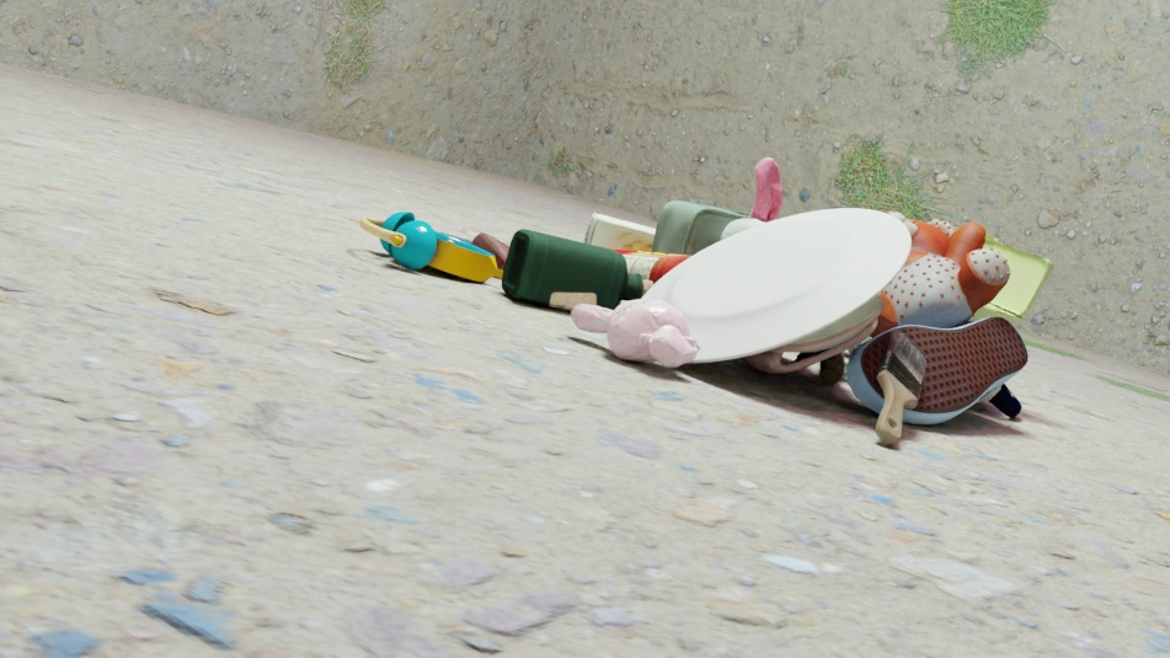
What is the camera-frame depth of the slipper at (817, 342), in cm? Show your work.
Edge pixels: (749, 365), (883, 301)
Real size parallel to the image plane ≈ 12.6 cm
Apparent size = √((883 − 749)² + (365 − 301)²) = 148 px
Focal length ≈ 1130 px
Distance from the camera = focal length × real size ÷ apparent size = 1130 × 12.6 ÷ 148 = 96.2 cm
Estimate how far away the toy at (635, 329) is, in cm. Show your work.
Edge pixels: (571, 316), (695, 340)
Real size parallel to the image plane ≈ 9.5 cm
Apparent size = √((695 − 571)² + (340 − 316)²) = 126 px
Distance from the camera = focal length × real size ÷ apparent size = 1130 × 9.5 ÷ 126 = 85.2 cm
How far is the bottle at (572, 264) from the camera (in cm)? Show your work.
Edge pixels: (506, 260), (644, 292)
Real size parallel to the image plane ≈ 12.7 cm
Apparent size = √((644 − 506)² + (292 − 260)²) = 142 px
Distance from the camera = focal length × real size ÷ apparent size = 1130 × 12.7 ÷ 142 = 101.1 cm
